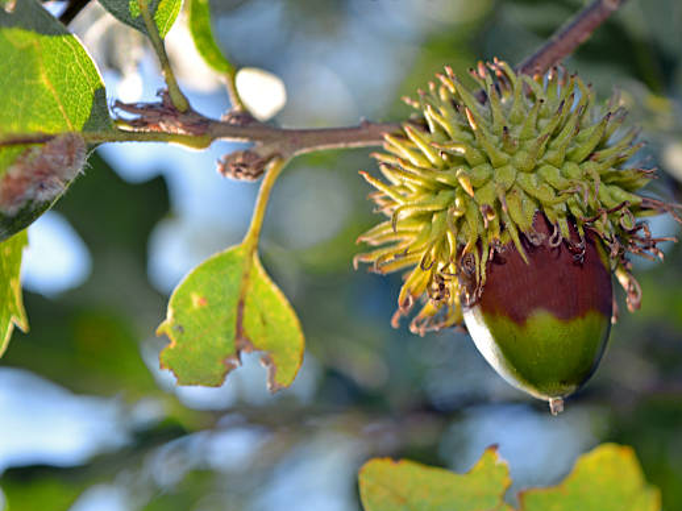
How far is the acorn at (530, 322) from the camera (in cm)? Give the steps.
Endpoints: (553, 246), (555, 413)
Real size ≈ 2.1 cm
Size in pixels = √((555 − 553)² + (413 − 246)²) = 167 px
Focal length ≈ 3410 px
Distance from the camera = focal length × real size ÷ size in pixels = 3410 × 2.1 ÷ 167 = 42.9 cm
